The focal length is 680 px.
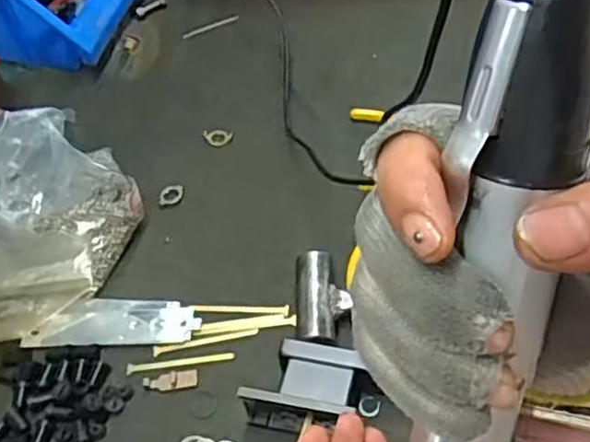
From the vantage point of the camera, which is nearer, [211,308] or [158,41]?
[211,308]

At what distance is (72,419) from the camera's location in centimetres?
51.6

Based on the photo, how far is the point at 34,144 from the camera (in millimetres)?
531

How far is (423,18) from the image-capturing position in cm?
71.7

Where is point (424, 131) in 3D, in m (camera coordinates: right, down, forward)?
(0.039, -0.027, 0.199)

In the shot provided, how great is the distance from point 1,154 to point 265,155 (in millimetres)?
227

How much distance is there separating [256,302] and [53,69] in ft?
1.212

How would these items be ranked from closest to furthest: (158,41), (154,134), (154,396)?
(154,396)
(154,134)
(158,41)

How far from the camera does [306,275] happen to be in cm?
53.6

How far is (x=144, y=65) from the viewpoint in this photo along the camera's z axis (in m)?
0.738

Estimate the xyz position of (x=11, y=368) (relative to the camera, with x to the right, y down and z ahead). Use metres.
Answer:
(-0.217, 0.113, 0.542)

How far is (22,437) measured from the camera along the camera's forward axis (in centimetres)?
51.2

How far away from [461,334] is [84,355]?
0.409 meters

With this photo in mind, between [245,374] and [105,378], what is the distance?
0.353 ft

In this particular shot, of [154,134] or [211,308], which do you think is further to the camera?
[154,134]

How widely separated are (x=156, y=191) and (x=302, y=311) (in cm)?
20.0

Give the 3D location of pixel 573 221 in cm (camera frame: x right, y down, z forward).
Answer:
(7.5, 0.0, 17.7)

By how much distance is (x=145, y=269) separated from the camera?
0.593 m

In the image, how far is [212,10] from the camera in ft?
2.570

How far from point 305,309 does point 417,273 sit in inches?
13.05

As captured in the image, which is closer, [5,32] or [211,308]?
[211,308]

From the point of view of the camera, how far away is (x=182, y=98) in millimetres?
707

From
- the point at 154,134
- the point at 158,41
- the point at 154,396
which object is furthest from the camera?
the point at 158,41
